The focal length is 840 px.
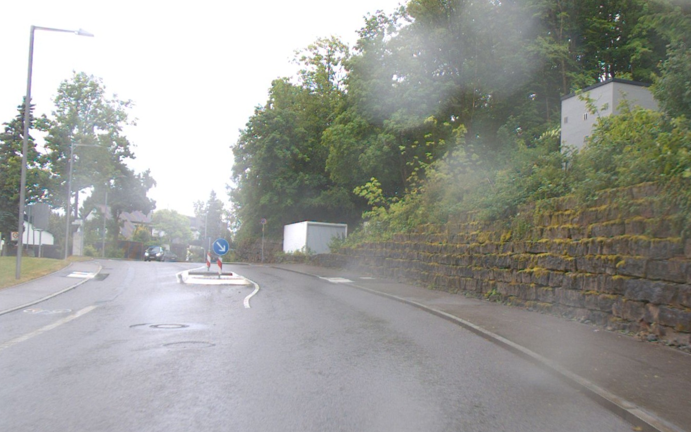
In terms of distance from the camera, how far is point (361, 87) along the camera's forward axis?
5072 centimetres

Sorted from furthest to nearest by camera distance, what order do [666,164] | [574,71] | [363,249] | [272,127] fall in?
[272,127] → [574,71] → [363,249] → [666,164]

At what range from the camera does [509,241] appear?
79.3ft

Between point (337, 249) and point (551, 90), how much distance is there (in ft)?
55.1

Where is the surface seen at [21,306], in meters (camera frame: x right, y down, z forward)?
(-7.48, 2.00, 19.72)

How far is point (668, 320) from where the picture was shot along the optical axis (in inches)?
522

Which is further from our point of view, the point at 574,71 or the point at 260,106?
the point at 260,106

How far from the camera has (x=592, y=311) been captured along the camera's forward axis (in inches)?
659

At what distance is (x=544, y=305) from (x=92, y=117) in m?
58.4

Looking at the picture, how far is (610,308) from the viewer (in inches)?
626

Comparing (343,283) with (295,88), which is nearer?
(343,283)

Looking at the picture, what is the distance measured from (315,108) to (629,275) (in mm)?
52604

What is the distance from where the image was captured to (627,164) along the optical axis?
17.2m

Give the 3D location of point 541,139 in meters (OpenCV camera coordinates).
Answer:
(10.46, -3.89, 44.25)

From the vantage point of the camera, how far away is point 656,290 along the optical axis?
1374cm

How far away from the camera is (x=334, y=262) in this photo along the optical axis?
46567 mm

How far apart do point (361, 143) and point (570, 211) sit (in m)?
30.5

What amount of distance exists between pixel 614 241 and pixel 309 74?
65730 millimetres

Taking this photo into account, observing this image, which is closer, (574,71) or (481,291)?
(481,291)

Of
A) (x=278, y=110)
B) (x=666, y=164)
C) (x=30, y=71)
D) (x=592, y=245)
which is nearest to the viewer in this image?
(x=666, y=164)

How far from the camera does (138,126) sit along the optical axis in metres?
74.2

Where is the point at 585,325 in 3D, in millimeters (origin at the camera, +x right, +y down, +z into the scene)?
(4681, 2039, 16054)

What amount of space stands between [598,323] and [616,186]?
367 cm
